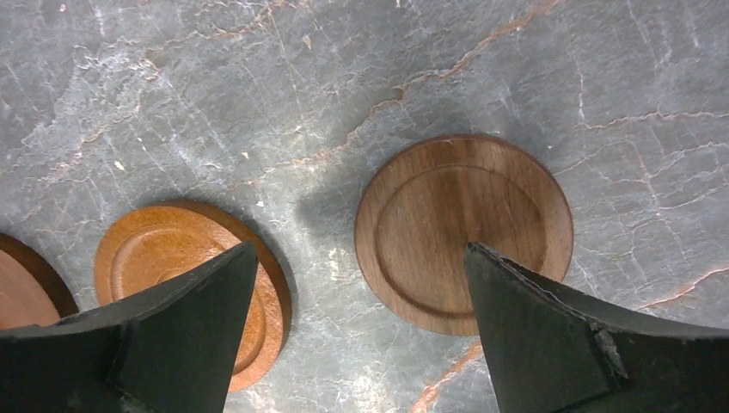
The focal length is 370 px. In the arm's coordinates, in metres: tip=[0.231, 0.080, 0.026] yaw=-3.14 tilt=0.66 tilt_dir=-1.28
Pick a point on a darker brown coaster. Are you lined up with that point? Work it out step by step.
Darker brown coaster: at (464, 189)
Where the gripper would land if lowered vertically: (366, 237)
Offset right in the image ≈ 0.041 m
Offset up in the image ≈ 0.023 m
Image right, in the arm's axes = (cos(yaw), sin(yaw)) = (cos(-3.14), sin(-3.14)) = (-1.000, -0.002)
Image up, in the arm's axes = (-sin(yaw), cos(yaw)) = (0.002, -1.000)
Move = offset right × image right + offset up × image up = 0.041 × (-1.000, -0.002) + 0.023 × (0.002, -1.000) = (-0.041, -0.023) m
Target = tip + move = (0.231, 0.080) + (-0.041, -0.023) = (0.190, 0.057) m
Distance to move = √((-0.041)² + (-0.023)²) = 0.047 m
Lined up (within 0.02 m)? 0.047 ≥ 0.02, so no
